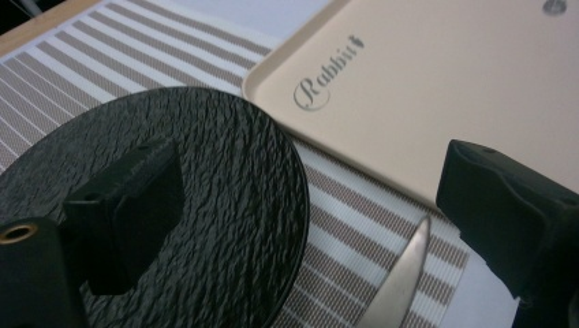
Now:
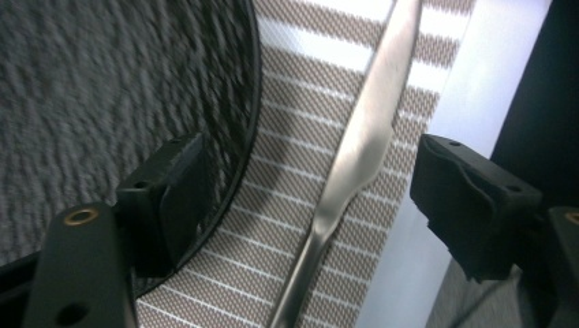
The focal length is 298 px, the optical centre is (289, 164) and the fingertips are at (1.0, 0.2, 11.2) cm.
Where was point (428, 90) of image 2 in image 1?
[427, 321]
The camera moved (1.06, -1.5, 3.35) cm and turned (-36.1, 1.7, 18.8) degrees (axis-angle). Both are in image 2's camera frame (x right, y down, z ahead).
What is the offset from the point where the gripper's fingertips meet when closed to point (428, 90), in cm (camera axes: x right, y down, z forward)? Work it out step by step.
Match in image 1: (427, 321)
Lens distortion: small, but the parallax is too slight for a reliable depth
Estimated depth: about 12.7 cm
Right of the camera = (x - centre x) * depth / focal length = (428 - 289) * 12.7 / 298 = 5.9 cm
Down from the camera = (y - centre y) * depth / focal length = (90 - 164) * 12.7 / 298 = -3.2 cm
From the fingertips = (right, down, depth) - fingertips = (5.9, -3.2, 12.7) - (1.0, 0.2, 11.2) = (4.9, -3.4, 1.5) cm
Between the fingers? no
